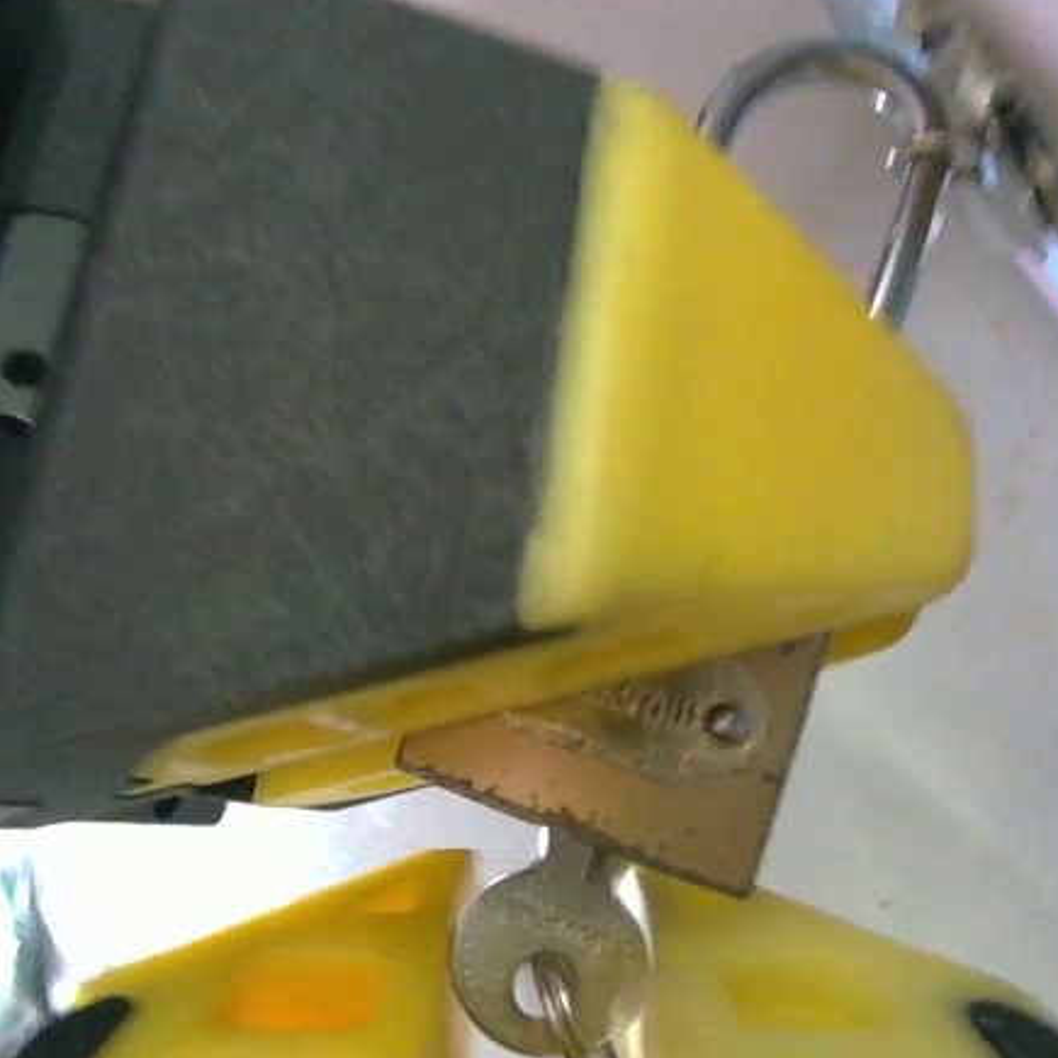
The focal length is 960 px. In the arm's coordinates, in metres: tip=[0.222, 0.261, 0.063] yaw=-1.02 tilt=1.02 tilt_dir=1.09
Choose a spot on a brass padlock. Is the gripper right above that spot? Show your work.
Brass padlock: at (640, 755)
Where the gripper would land: (551, 897)
Error right in the picture ≈ 0.024 m
Error up in the picture ≈ 0.010 m
Picture right, in the arm's axes = (cos(yaw), sin(yaw)) = (cos(-1.02), sin(-1.02)) = (0.523, -0.852)
Picture up, in the arm's axes = (-sin(yaw), cos(yaw)) = (0.852, 0.523)
Move = error right * picture right + error up * picture up = 0.024 * (0.523, -0.852) + 0.010 * (0.852, 0.523) = (0.021, -0.015) m
Target = tip + move = (0.222, 0.261) + (0.021, -0.015) = (0.243, 0.246) m
Length of the move = sqrt(0.021^2 + (-0.015)^2) = 0.026 m
Lined up (within 0.02 m)? 0.026 >= 0.02, so no
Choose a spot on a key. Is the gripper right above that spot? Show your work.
Key: at (550, 942)
Where the gripper would land: (551, 897)
Error right in the picture ≈ 0.012 m
Error up in the picture ≈ -0.004 m
Picture right, in the arm's axes = (cos(yaw), sin(yaw)) = (cos(-1.02), sin(-1.02)) = (0.523, -0.852)
Picture up, in the arm's axes = (-sin(yaw), cos(yaw)) = (0.852, 0.523)
Move = error right * picture right + error up * picture up = 0.012 * (0.523, -0.852) + (-0.004) * (0.852, 0.523) = (0.003, -0.012) m
Target = tip + move = (0.222, 0.261) + (0.003, -0.012) = (0.225, 0.249) m
Length of the move = sqrt(0.003^2 + (-0.012)^2) = 0.012 m
Lined up (within 0.02 m)? 0.012 < 0.02, so yes
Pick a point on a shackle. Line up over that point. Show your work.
Shackle: at (835, 120)
Where the gripper would land: (551, 897)
Error right in the picture ≈ 0.021 m
Error up in the picture ≈ 0.127 m
Picture right, in the arm's axes = (cos(yaw), sin(yaw)) = (cos(-1.02), sin(-1.02)) = (0.523, -0.852)
Picture up, in the arm's axes = (-sin(yaw), cos(yaw)) = (0.852, 0.523)
Move = error right * picture right + error up * picture up = 0.021 * (0.523, -0.852) + 0.127 * (0.852, 0.523) = (0.119, 0.049) m
Target = tip + move = (0.222, 0.261) + (0.119, 0.049) = (0.341, 0.310) m
Length of the move = sqrt(0.119^2 + 0.049^2) = 0.129 m
Lined up to begin with (within 0.02 m)? 0.129 >= 0.02, so no
